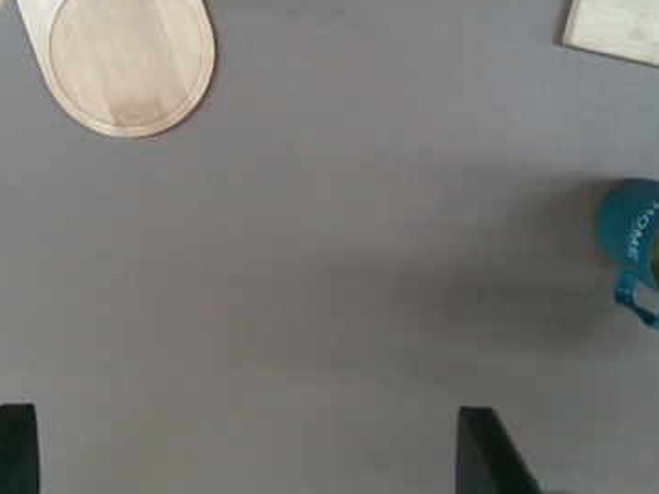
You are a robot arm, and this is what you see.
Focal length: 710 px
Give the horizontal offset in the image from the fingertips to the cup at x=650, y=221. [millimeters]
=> right: 270 mm
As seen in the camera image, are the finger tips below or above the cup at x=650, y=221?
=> below
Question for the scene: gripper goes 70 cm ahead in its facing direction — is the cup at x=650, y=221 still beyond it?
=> no
